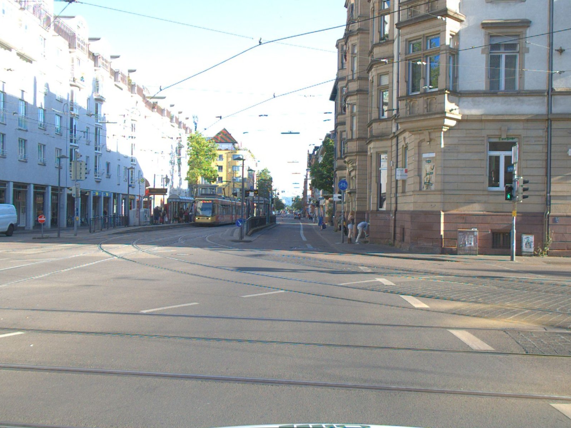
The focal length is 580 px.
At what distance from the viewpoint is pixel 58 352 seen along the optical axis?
6248 millimetres

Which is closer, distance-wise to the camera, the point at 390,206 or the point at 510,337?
the point at 510,337

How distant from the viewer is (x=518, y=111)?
23501 mm

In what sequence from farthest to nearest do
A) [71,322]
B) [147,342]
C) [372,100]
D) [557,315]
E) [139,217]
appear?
[139,217] → [372,100] → [557,315] → [71,322] → [147,342]

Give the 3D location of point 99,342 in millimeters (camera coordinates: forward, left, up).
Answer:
(6749, 2166, -1430)

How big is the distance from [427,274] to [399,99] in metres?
11.9

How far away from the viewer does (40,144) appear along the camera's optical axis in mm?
46764

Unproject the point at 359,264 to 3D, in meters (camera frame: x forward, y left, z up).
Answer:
(17.74, -2.28, -1.47)

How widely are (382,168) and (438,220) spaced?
756cm

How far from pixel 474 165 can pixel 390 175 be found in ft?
22.8

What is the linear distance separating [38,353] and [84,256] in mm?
12941

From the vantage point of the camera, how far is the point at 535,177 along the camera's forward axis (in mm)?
23416

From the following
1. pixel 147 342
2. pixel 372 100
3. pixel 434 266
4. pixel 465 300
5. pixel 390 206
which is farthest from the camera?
pixel 372 100

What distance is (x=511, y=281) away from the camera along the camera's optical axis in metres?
13.7

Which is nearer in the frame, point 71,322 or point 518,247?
point 71,322

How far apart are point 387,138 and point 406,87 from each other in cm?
590

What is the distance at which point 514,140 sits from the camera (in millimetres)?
23680

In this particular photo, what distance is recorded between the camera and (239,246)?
82.3 ft

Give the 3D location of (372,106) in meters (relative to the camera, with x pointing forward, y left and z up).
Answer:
(32.70, -4.97, 5.85)

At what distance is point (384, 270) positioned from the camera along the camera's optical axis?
15.9 m

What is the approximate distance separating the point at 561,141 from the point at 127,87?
5686 cm

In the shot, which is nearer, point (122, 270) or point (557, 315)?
point (557, 315)

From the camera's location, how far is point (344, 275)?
567 inches
